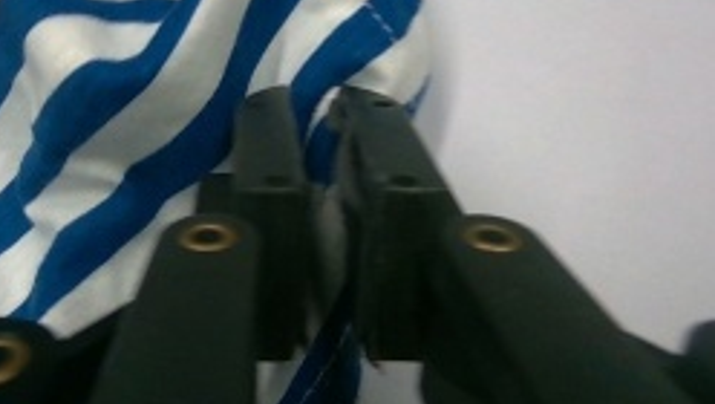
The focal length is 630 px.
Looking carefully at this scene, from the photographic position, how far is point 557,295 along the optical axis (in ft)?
0.223

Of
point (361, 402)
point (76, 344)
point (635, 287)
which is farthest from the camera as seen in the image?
point (635, 287)

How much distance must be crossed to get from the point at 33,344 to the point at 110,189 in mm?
42

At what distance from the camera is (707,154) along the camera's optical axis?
0.393 feet

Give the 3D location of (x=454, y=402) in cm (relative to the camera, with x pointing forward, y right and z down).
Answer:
(7.3, 1.0, 2.2)

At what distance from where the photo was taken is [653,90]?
0.125 m

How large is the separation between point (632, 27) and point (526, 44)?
2.2 centimetres

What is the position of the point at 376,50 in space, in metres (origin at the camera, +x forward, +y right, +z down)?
(0.104, 0.003, -0.025)

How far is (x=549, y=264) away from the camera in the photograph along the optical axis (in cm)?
7.2

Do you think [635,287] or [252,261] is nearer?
[252,261]

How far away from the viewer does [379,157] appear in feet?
0.276

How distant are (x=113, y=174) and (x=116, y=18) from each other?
0.032 metres

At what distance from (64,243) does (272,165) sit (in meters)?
0.036

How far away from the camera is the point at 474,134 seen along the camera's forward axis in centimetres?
11.9

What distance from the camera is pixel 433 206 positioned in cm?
7.9

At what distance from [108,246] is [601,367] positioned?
0.068m

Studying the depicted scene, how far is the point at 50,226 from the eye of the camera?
0.092 metres

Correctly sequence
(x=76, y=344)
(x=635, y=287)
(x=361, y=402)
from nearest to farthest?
(x=76, y=344) → (x=361, y=402) → (x=635, y=287)

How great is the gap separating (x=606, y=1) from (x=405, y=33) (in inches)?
2.05

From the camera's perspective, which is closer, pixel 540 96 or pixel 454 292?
pixel 454 292

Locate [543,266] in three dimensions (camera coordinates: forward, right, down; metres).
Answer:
(0.072, 0.020, 0.007)

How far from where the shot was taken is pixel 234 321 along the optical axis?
0.198ft

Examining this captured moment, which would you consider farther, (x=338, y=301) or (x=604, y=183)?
(x=604, y=183)
